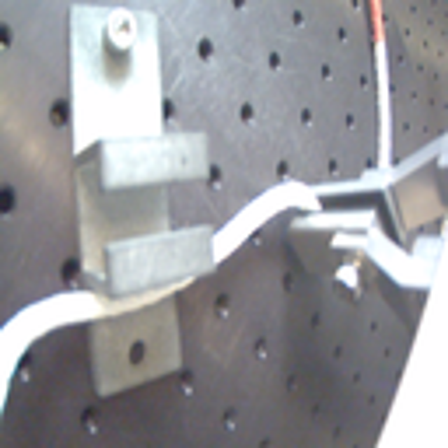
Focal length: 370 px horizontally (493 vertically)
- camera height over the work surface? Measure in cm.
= 10.7
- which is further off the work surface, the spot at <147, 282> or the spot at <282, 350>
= spot at <147, 282>
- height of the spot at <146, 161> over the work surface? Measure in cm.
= 2.8
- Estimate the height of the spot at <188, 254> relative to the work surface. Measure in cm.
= 2.7
